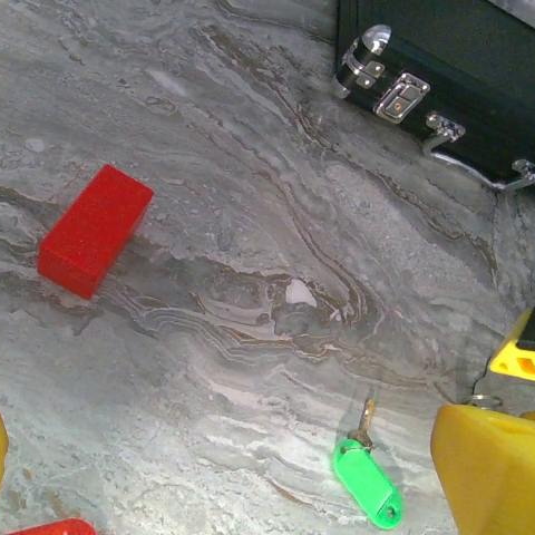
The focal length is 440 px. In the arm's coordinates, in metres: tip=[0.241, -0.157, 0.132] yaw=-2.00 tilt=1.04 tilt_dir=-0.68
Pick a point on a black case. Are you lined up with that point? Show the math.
Black case: at (450, 67)
Going straight down, the gripper lands at: (110, 480)
Gap right in the image ≈ 0.218 m
Gap up in the image ≈ 0.295 m
Image right, in the arm's axes = (cos(yaw), sin(yaw)) = (cos(-2.00), sin(-2.00)) = (-0.416, -0.909)
Image up, in the arm's axes = (-sin(yaw), cos(yaw)) = (0.909, -0.416)
Move = gap right × image right + gap up × image up = 0.218 × (-0.416, -0.909) + 0.295 × (0.909, -0.416) = (0.177, -0.321) m
Target = tip + move = (0.241, -0.157) + (0.177, -0.321) = (0.418, -0.478) m
Length of the move = √(0.177² + (-0.321)²) = 0.367 m
Lined up (within 0.02 m)? 0.367 ≥ 0.02, so no
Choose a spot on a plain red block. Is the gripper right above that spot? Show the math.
Plain red block: at (96, 229)
Going straight down, the gripper lands at: (110, 480)
Gap right in the image ≈ -0.025 m
Gap up in the image ≈ 0.104 m
Image right, in the arm's axes = (cos(yaw), sin(yaw)) = (cos(-2.00), sin(-2.00)) = (-0.416, -0.909)
Image up, in the arm's axes = (-sin(yaw), cos(yaw)) = (0.909, -0.416)
Move = gap right × image right + gap up × image up = -0.025 × (-0.416, -0.909) + 0.104 × (0.909, -0.416) = (0.105, -0.021) m
Target = tip + move = (0.241, -0.157) + (0.105, -0.021) = (0.346, -0.178) m
Length of the move = √(0.105² + (-0.021)²) = 0.107 m
Lined up (within 0.02 m)? 0.107 ≥ 0.02, so no
